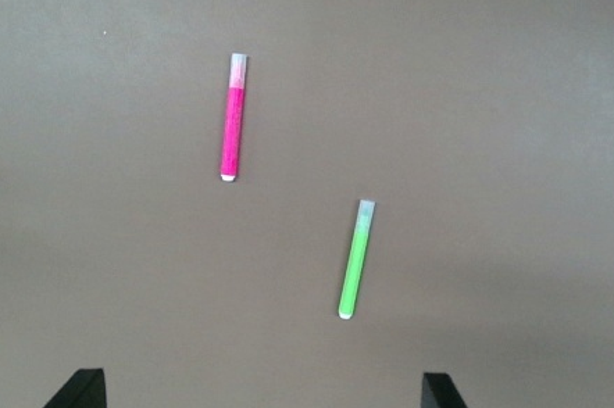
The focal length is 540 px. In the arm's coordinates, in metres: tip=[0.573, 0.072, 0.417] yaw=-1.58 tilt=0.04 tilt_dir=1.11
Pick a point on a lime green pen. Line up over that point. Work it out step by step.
Lime green pen: at (367, 206)
Going straight down, the gripper lands at: (303, 206)
Offset right in the image ≈ 0.069 m
Offset up in the image ≈ 0.001 m
Image right, in the arm's axes = (cos(yaw), sin(yaw)) = (cos(-1.58), sin(-1.58)) = (-0.009, -1.000)
Image up, in the arm's axes = (-sin(yaw), cos(yaw)) = (1.000, -0.009)
Move = offset right · image right + offset up · image up = 0.069 · (-0.009, -1.000) + 0.001 · (1.000, -0.009) = (0.000, -0.069) m
Goal = tip + move = (0.573, 0.072) + (0.000, -0.069) = (0.573, 0.003) m
Length of the move = √(0.000² + (-0.069)²) = 0.069 m
Lined up before moving (within 0.02 m)? 0.069 ≥ 0.02, so no
